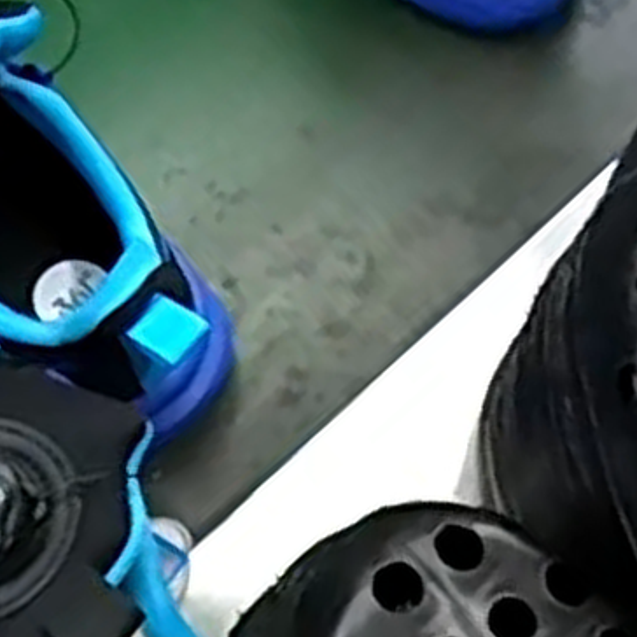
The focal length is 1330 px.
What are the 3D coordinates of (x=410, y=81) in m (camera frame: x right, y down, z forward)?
(0.038, -0.097, 0.539)

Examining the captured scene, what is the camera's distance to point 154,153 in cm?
51.2

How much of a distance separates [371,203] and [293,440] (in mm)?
96

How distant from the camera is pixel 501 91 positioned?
54.1 centimetres

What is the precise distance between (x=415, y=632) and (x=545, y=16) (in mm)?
331

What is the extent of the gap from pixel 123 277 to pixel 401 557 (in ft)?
0.47

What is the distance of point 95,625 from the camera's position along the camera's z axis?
288 mm

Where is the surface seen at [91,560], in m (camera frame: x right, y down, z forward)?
(-0.049, 0.052, 0.295)

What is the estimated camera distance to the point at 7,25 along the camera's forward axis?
38.3cm

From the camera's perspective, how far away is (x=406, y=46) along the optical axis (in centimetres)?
54.3

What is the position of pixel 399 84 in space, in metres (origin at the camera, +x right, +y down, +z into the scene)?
(0.033, -0.095, 0.538)

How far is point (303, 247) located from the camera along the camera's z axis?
502 millimetres

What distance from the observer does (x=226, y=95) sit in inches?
20.65

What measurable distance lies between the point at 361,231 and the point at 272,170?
0.04 meters

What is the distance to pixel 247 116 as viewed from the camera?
0.52 m

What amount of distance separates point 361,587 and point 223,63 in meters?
0.30

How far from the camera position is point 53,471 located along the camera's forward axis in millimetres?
301
